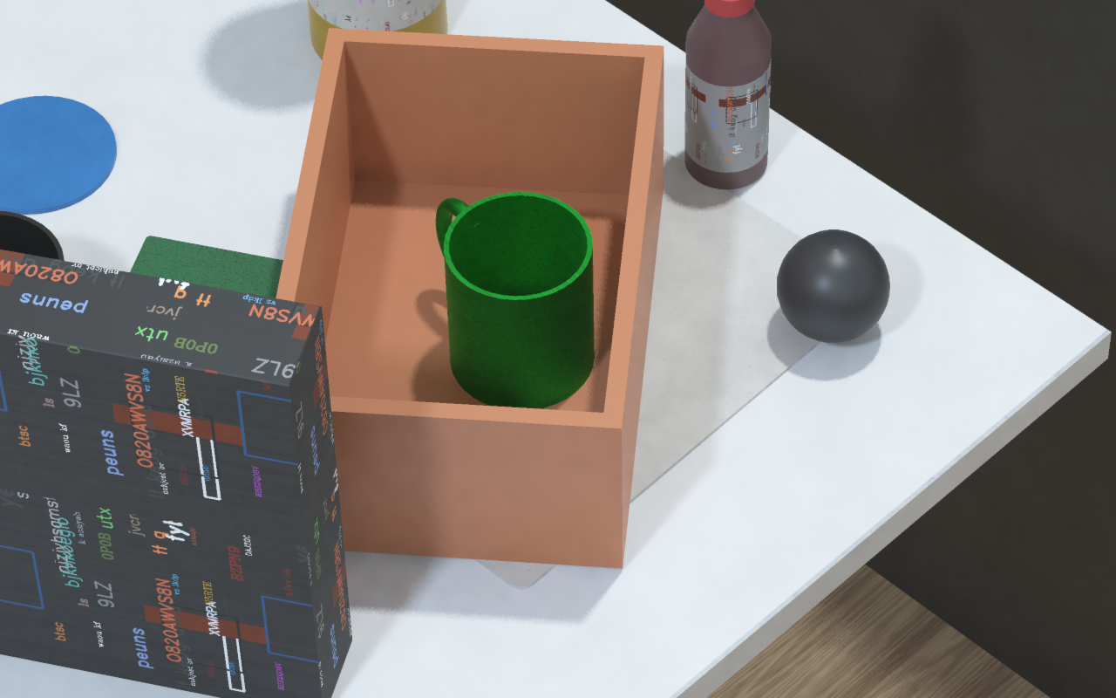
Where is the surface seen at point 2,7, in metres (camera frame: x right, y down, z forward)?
(-0.359, -0.220, 2.498)

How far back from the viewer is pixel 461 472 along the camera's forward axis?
2126 millimetres

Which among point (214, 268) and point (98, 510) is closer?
point (98, 510)

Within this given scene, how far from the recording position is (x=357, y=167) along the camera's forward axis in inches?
93.37

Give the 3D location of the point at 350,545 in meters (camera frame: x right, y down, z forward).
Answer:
(-0.117, 0.111, 2.183)

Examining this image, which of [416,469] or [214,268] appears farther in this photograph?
[214,268]

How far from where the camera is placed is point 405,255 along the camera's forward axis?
2337 millimetres

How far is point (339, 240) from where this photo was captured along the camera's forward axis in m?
2.325

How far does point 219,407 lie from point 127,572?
0.537ft

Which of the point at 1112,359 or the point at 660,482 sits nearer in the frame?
the point at 660,482

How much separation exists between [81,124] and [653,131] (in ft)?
1.303

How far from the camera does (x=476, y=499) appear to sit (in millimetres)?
2142

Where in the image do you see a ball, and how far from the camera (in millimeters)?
(833, 286), 2238 millimeters

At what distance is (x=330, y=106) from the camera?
2.256 meters

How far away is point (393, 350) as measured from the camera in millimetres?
2285

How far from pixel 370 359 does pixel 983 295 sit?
0.369 m

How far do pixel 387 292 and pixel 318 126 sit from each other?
0.408 feet

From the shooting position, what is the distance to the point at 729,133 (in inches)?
92.02
